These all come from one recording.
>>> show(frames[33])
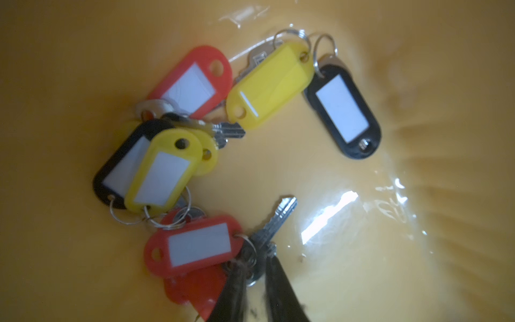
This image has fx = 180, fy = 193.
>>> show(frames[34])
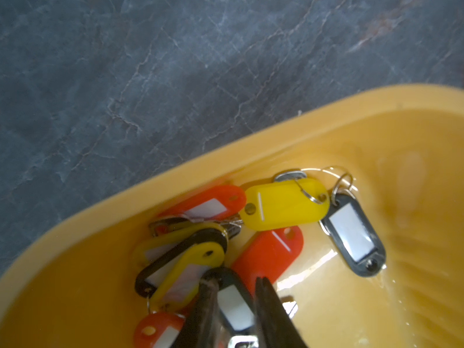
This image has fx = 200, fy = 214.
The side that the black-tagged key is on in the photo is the right.
